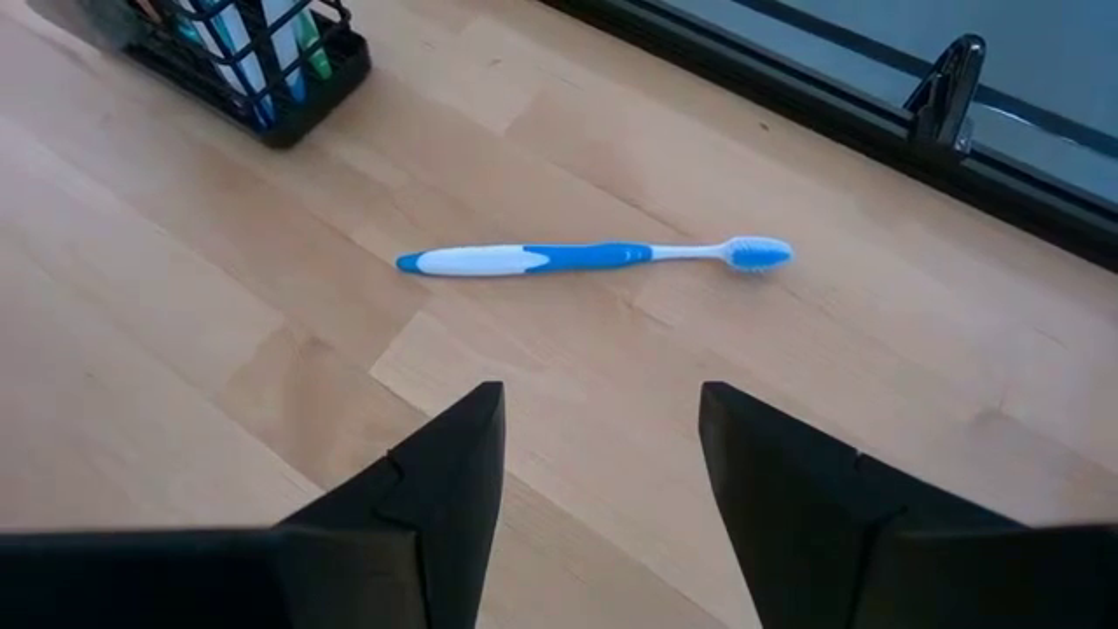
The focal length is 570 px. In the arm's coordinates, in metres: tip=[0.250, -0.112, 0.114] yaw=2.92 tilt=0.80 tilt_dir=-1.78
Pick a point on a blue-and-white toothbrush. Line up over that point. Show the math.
Blue-and-white toothbrush: pixel (755, 254)
Where the gripper would land: (586, 495)
Error right in the image ≈ 0.078 m
Error up in the image ≈ 0.103 m
Image right, in the arm's axes = (cos(yaw), sin(yaw)) = (cos(2.92), sin(2.92)) = (-0.976, 0.220)
Image up, in the arm's axes = (-sin(yaw), cos(yaw)) = (-0.220, -0.976)
Move = error right · image right + error up · image up = 0.078 · (-0.976, 0.220) + 0.103 · (-0.220, -0.976) = (-0.099, -0.083) m
Goal = tip + move = (0.250, -0.112) + (-0.099, -0.083) = (0.151, -0.195) m
Length of the move = √((-0.099)² + (-0.083)²) = 0.129 m
Lined up before the move (within 0.02 m)? 0.129 ≥ 0.02, so no
